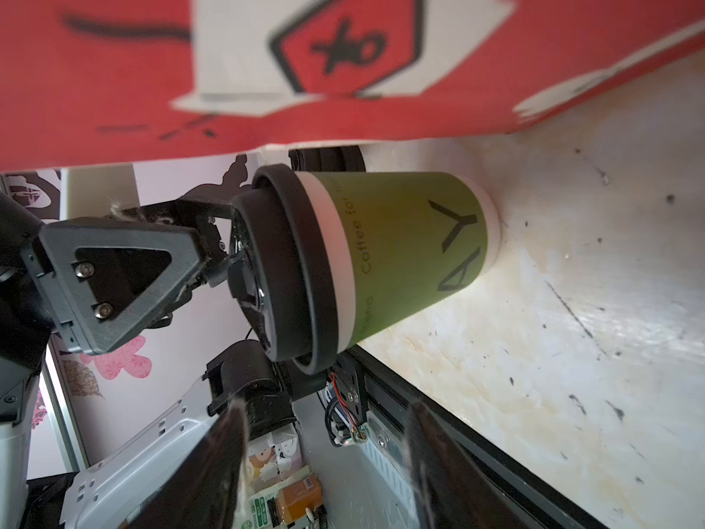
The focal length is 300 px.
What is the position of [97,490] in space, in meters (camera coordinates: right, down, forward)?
(-0.286, 0.237, 0.314)

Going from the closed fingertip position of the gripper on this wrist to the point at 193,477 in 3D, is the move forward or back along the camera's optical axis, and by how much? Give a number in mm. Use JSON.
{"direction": "back", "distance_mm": 31}

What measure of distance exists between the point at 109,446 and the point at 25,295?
1.867ft

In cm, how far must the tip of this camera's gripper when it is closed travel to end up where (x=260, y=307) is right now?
4.9

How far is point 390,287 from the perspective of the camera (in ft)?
0.40

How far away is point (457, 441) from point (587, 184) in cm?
18.1

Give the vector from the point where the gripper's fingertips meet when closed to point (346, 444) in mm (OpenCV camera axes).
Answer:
(1, 158, 277)

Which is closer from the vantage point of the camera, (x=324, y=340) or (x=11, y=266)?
(x=324, y=340)

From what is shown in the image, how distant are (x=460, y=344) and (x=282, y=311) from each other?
141 millimetres

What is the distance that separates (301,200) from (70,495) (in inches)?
18.33

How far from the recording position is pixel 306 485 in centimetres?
62.8

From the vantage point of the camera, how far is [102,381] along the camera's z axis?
0.56 metres

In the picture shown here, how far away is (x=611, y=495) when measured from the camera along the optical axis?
146 mm

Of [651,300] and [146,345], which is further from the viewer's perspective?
[146,345]

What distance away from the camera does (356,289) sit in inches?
4.39

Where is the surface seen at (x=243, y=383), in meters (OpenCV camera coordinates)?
(-0.119, 0.119, 0.314)

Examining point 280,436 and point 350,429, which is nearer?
point 350,429

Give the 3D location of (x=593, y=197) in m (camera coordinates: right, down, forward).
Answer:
(0.093, -0.025, 0.125)

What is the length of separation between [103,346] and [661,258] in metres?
0.24

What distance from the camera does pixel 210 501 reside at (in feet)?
0.23

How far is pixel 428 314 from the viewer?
225 millimetres

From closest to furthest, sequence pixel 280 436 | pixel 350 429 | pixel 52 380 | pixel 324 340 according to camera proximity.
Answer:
pixel 324 340 → pixel 350 429 → pixel 52 380 → pixel 280 436

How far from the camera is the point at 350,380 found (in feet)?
1.15

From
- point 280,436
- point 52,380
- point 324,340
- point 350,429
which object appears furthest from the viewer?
point 280,436

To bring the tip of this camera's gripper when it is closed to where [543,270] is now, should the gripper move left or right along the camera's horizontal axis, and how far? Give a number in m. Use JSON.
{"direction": "right", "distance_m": 0.098}

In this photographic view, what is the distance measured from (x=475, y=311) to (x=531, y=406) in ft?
0.17

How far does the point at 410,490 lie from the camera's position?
293 millimetres
